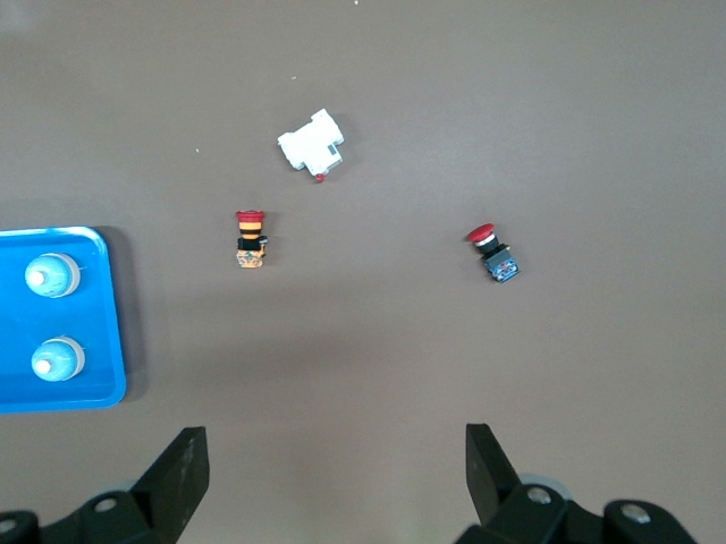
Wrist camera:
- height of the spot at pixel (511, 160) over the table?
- It's 0.0 cm up.
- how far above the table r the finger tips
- The tips are 46.6 cm up.
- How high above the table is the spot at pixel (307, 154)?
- Its height is 3.5 cm.
